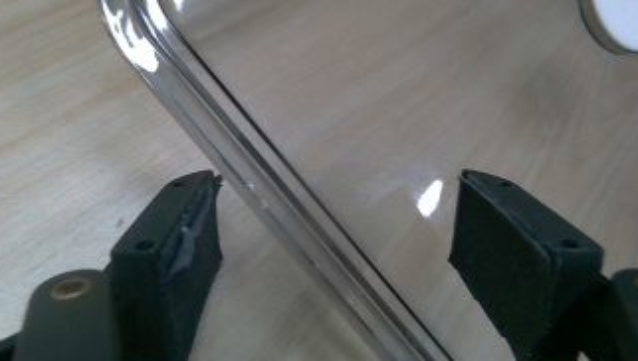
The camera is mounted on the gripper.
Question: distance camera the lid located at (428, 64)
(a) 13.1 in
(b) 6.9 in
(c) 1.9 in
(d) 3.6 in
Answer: b

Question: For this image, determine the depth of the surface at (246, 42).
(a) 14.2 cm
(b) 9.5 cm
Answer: a

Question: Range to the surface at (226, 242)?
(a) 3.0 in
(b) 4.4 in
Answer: b

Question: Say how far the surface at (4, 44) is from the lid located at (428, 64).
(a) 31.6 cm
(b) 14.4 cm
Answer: b

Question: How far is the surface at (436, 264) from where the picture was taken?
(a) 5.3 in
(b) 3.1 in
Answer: a

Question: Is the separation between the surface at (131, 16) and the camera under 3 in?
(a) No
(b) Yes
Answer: a

